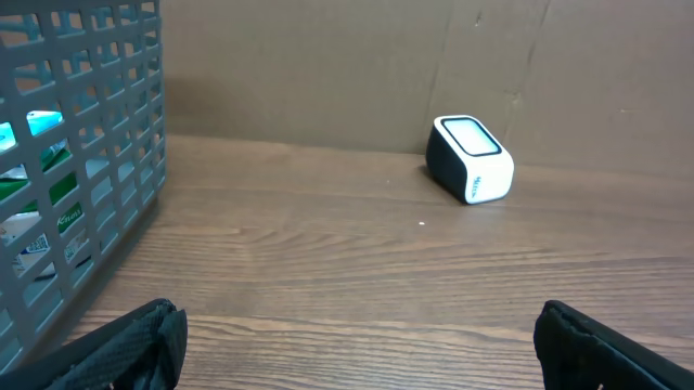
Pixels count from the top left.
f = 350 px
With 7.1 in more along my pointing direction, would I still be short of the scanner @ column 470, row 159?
Yes
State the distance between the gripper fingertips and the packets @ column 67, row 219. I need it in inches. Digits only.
9.2
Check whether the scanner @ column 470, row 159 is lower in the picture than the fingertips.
No
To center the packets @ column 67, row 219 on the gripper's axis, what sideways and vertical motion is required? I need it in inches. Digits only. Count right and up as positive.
(-7.4, -1.8)
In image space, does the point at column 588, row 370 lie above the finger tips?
No
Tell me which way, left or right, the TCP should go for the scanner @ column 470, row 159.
right
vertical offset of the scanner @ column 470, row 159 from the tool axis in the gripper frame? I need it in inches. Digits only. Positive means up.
-3.7
